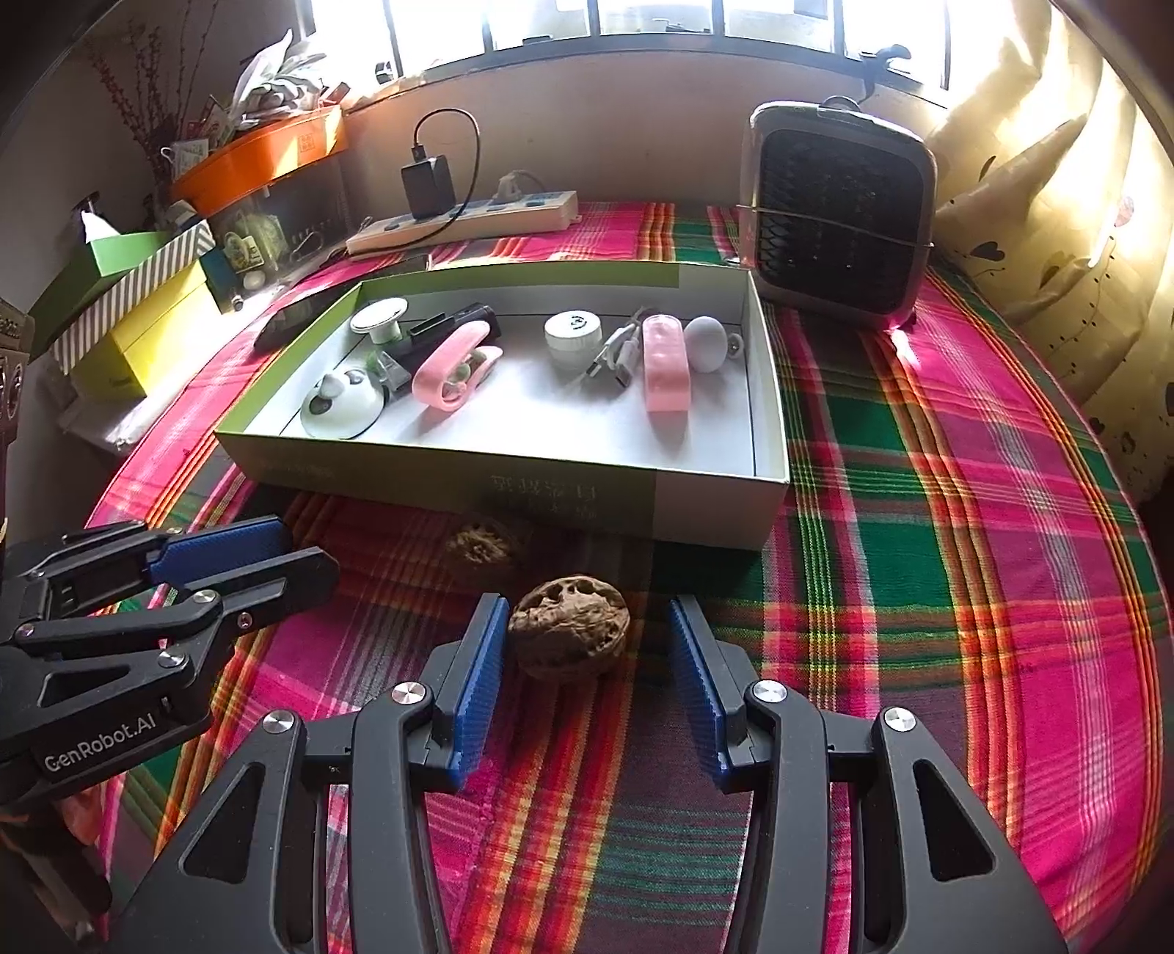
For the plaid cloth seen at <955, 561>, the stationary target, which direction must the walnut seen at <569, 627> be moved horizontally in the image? Right
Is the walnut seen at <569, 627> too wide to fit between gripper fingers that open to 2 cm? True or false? True
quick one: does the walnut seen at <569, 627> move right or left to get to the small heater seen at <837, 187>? Right
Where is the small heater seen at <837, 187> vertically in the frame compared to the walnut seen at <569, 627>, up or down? Up
